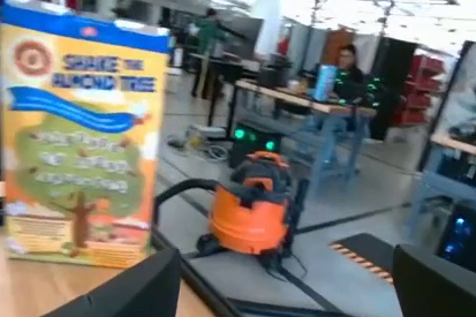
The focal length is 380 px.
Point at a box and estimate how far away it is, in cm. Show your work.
Position in the image: (82, 65)
Edges: (1, 127), (157, 141)
Size in the image = √((157 - 1)² + (141 - 127)²) = 157 px
Physical size ≈ 19.4 cm
Depth = focal length × physical size / size in the image = 380 × 19.4 / 157 = 47.0 cm
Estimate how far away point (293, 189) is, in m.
2.319
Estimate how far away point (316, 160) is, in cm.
349.4
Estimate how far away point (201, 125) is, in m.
4.826
